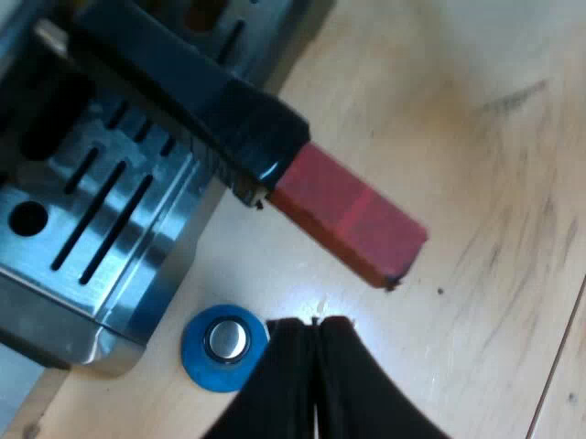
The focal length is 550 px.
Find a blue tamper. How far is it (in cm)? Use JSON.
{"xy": [224, 346], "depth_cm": 26.9}
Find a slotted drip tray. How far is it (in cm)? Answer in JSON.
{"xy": [101, 210], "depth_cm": 28.9}
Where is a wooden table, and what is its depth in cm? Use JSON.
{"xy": [476, 137], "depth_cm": 39.6}
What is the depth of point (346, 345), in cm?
9.9
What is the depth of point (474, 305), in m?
0.365
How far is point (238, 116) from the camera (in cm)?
16.2
